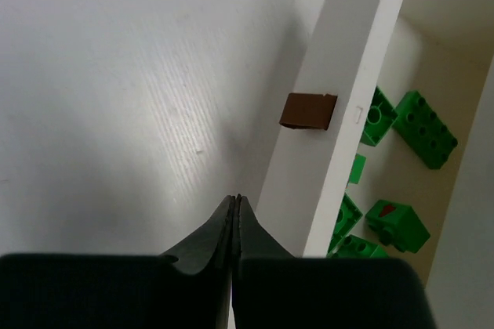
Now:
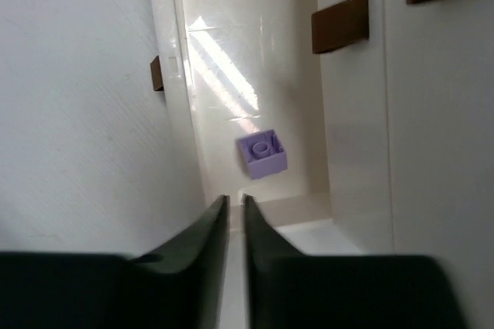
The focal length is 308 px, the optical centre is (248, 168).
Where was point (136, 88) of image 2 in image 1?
[204, 163]
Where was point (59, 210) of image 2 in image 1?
hidden
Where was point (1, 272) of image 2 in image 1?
on the gripper
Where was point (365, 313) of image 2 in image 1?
on the gripper
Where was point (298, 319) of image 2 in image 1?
on the gripper
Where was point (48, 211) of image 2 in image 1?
hidden
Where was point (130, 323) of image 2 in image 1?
on the gripper
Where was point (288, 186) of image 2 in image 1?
hidden
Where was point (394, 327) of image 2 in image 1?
on the gripper
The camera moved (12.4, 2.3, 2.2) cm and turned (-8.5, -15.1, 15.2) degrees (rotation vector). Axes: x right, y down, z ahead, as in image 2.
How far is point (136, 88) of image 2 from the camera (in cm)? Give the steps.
In image 1: (204, 163)
Lens distortion: small
Without the rotation = (204, 163) rotated by (8.5, 15.1, -15.2) degrees = (279, 118)
Disparity in x = 279 - 136 = 143 px
Pixels from centre = 279 - 248 = 31 px
Depth = (focal length * move right - pixels from centre * move ahead) / disparity = (308 * 12.4 - 31 * 2.2) / 143 = (3819.2 - 68.2) / 143 = 3751 / 143 = 26.2 cm
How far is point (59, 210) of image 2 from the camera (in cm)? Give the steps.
In image 1: hidden, so can't triangulate
Depth by eye ~ 26.9 cm
